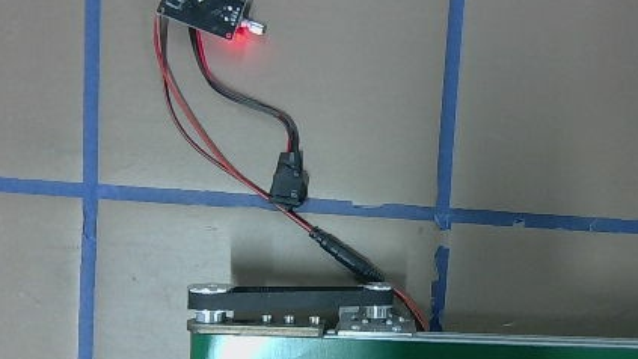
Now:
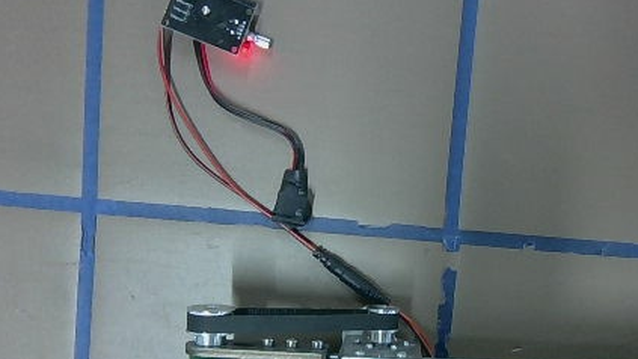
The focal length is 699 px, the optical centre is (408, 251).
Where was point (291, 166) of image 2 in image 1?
[286, 149]
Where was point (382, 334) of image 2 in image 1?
[377, 309]
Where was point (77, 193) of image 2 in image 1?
[78, 179]
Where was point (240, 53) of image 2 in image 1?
[234, 39]
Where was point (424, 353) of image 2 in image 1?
[418, 328]
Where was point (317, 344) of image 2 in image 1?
[314, 320]
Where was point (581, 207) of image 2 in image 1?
[569, 184]
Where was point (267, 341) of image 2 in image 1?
[266, 317]
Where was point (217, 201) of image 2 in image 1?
[215, 184]
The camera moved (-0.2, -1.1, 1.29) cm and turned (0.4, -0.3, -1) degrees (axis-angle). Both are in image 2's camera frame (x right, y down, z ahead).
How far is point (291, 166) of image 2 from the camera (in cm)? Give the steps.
Same point in image 1: (286, 149)
Lens distortion: small
Without the rotation = (286, 149) rotated by (-0.4, 0.3, 1) degrees = (292, 152)
Disparity in y = 152 − 166 = -14 px
Pixels from centre = 152 − 251 = -99 px
Depth = (focal length × move down − pixels from centre × move ahead) / disparity = (699 × (-1.1) − (-99) × 1.29) / (-14) = (-768.9 − (-127.71)) / (-14) = -641.19 / (-14) = 45.8 cm
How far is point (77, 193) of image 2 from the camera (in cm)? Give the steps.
Same point in image 1: (78, 179)
Lens distortion: small
Without the rotation = (78, 179) rotated by (-0.4, 0.3, 1) degrees = (84, 178)
Disparity in y = 178 − 193 = -15 px
Pixels from centre = 178 − 251 = -73 px
Depth = (focal length × move down − pixels from centre × move ahead) / disparity = (699 × (-1.1) − (-73) × 1.29) / (-15) = (-768.9 − (-94.17)) / (-15) = -674.73 / (-15) = 45.0 cm
